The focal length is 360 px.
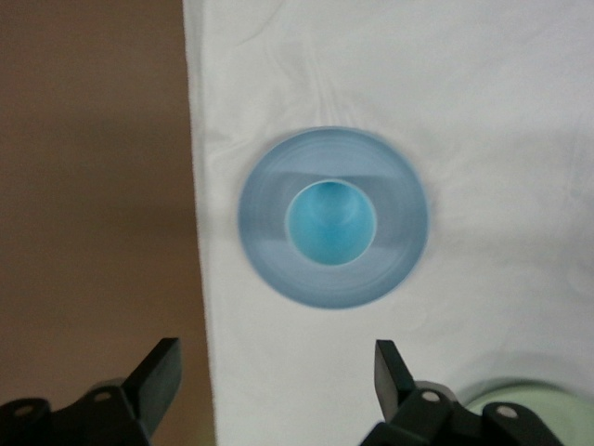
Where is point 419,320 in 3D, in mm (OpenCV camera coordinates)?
(141, 109, 420)

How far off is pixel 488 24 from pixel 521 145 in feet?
0.38

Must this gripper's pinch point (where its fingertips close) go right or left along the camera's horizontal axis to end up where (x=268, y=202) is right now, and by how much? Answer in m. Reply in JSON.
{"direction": "left", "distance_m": 0.023}

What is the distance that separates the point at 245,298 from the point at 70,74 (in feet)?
1.02

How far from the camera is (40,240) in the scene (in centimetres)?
44.9

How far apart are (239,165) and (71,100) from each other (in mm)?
197

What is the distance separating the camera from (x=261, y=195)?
384 mm

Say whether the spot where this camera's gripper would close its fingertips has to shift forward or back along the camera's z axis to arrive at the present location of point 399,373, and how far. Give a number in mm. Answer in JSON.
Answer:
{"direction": "back", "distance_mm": 42}

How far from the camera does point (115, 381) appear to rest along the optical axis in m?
0.51

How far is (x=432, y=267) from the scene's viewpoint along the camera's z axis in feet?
1.30

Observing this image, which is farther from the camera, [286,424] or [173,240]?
[286,424]

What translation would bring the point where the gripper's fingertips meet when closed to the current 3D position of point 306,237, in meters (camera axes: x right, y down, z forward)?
(0.018, -0.051, 0.231)

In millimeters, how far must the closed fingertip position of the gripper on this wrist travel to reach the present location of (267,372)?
331

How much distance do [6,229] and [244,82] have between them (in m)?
0.36

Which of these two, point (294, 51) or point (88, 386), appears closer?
point (294, 51)

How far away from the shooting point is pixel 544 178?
35.5 cm

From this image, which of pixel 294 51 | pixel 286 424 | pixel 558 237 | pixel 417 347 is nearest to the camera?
pixel 294 51

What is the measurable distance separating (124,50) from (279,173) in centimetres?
20.2

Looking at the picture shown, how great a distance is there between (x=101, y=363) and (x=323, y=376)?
12.27 inches

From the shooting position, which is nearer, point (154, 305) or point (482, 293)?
point (482, 293)

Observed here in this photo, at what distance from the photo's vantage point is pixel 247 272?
0.43m

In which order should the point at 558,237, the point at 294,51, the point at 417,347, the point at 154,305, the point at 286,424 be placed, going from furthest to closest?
1. the point at 286,424
2. the point at 154,305
3. the point at 417,347
4. the point at 558,237
5. the point at 294,51

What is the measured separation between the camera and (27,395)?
53.7 centimetres

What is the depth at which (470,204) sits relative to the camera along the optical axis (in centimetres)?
37.1

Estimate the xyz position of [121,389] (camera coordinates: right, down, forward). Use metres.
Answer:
(-0.056, 0.051, 0.112)

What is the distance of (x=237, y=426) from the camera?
505mm

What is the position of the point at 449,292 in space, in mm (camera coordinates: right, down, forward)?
(169, 74, 405)
